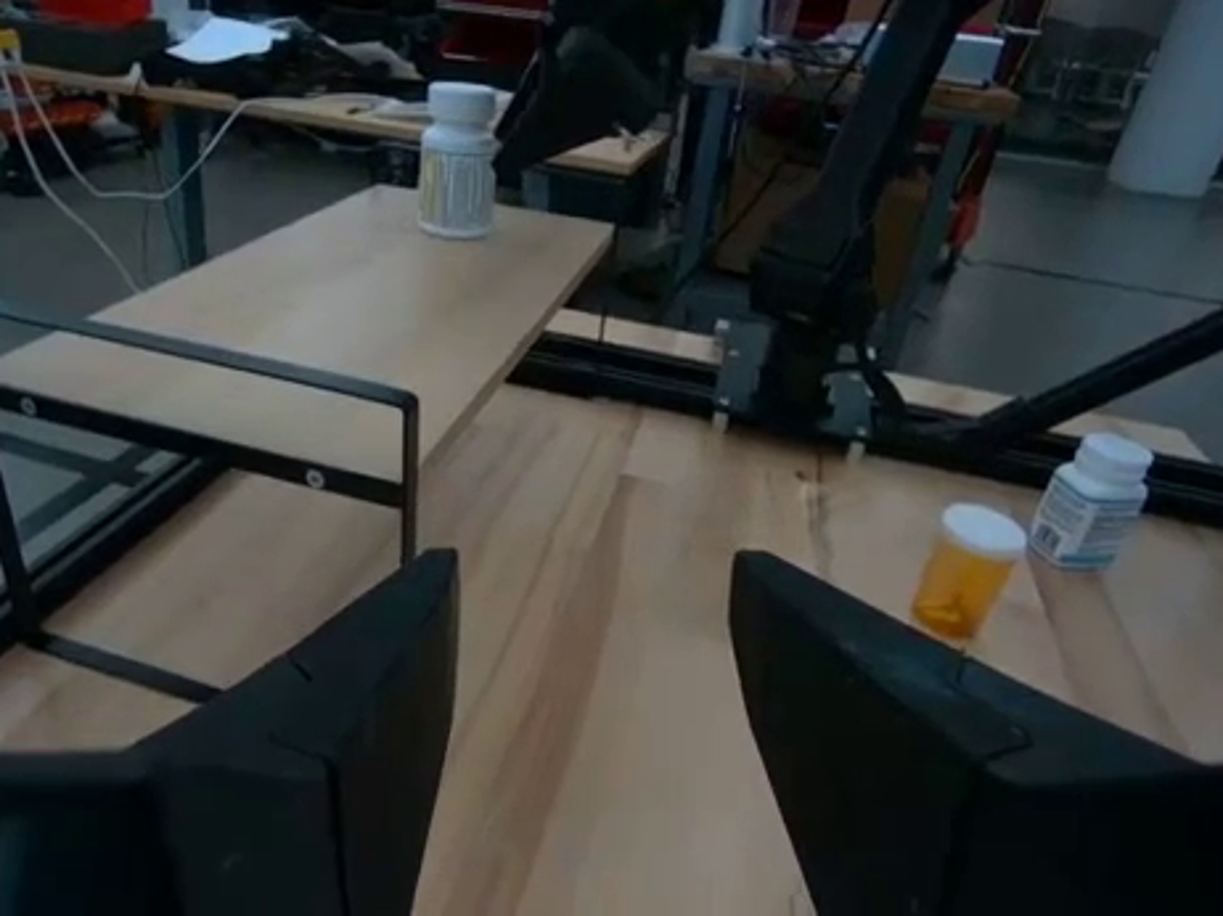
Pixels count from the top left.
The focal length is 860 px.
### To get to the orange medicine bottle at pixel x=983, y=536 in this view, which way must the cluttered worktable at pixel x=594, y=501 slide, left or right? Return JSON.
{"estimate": "right"}

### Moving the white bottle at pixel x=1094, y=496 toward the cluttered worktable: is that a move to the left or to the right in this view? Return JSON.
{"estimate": "left"}

